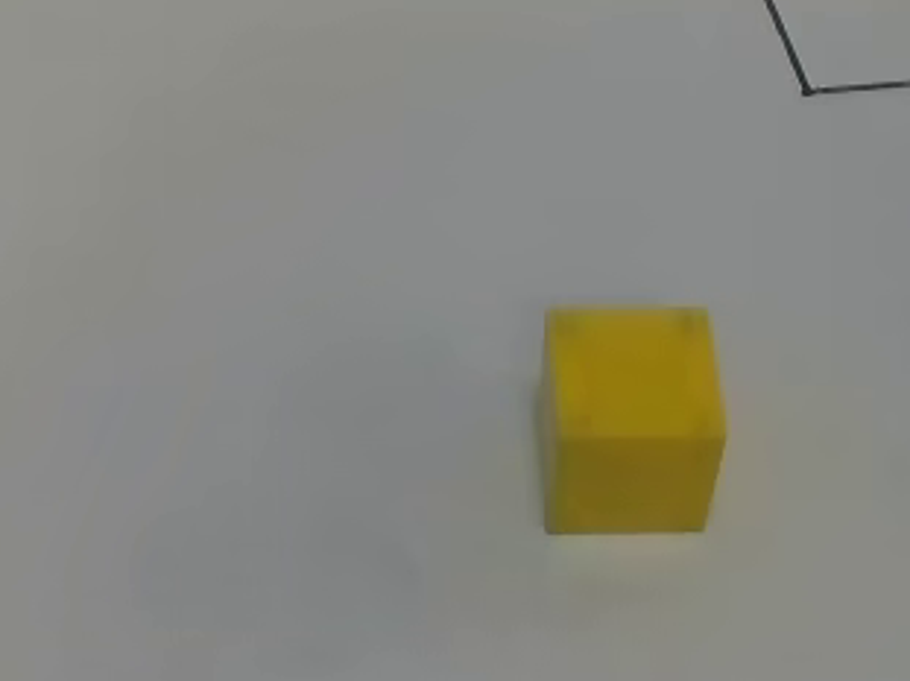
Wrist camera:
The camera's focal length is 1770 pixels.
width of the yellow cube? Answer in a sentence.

I'd put it at 4.2 centimetres.

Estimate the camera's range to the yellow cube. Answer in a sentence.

I'd estimate 41.1 centimetres.

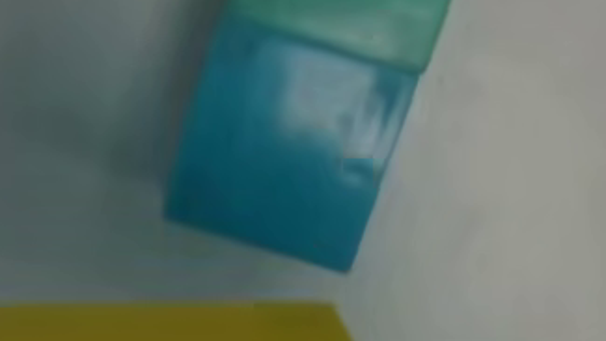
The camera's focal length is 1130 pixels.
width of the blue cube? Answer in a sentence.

I'd put it at 4.1 centimetres.

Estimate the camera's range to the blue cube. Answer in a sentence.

I'd estimate 22.8 centimetres.

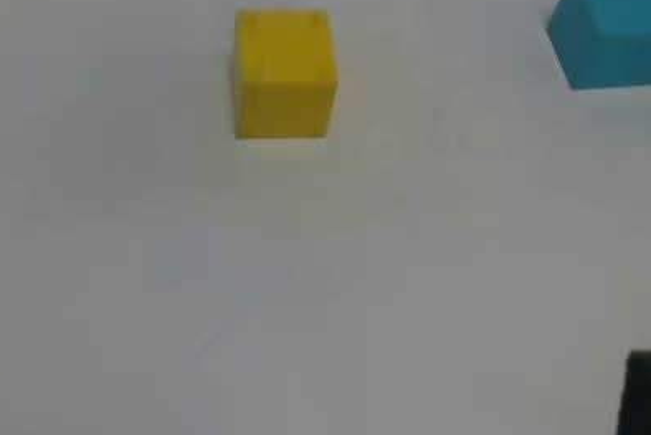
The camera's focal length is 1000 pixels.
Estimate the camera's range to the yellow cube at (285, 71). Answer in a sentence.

I'd estimate 41.2 centimetres.

